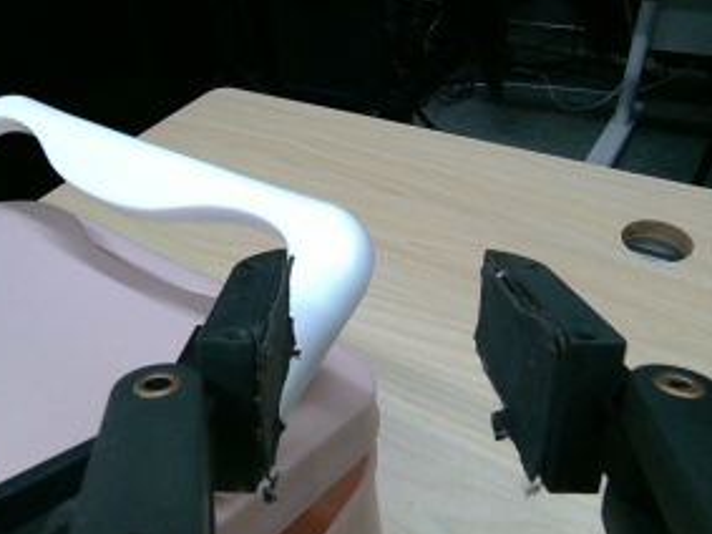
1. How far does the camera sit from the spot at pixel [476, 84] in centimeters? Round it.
197 cm
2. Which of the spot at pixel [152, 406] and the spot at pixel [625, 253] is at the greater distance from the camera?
the spot at pixel [625, 253]
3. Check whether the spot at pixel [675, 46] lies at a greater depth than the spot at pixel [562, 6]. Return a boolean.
false
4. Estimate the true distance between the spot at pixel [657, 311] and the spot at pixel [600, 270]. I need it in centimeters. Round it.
5 cm
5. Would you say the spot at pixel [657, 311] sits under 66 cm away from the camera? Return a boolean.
true
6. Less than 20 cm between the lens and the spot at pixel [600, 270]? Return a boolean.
false
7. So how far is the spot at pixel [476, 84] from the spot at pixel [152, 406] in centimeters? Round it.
207 cm
